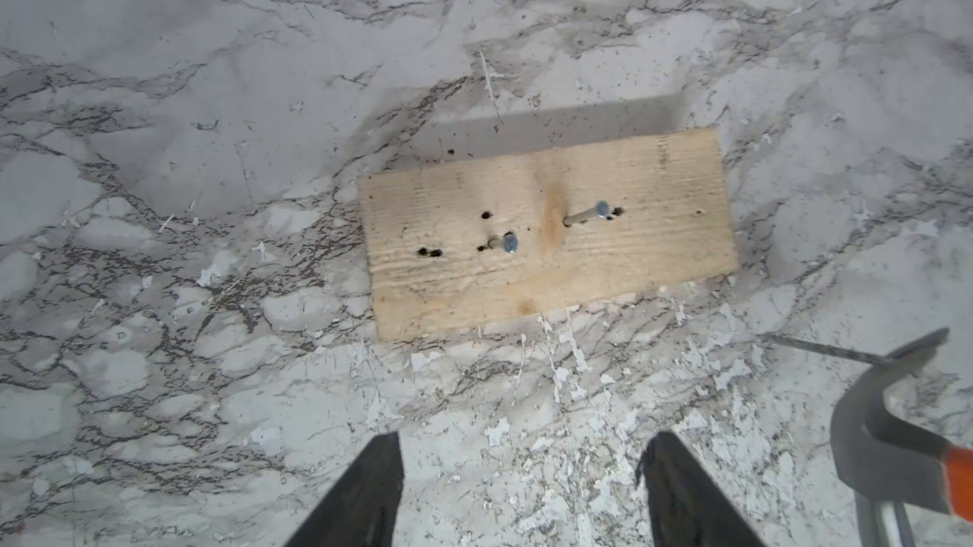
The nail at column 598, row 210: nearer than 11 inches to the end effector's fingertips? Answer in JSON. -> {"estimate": true}
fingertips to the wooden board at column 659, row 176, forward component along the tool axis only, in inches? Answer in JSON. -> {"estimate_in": 6.0}
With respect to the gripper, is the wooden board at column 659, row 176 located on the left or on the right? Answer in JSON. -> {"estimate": "right"}
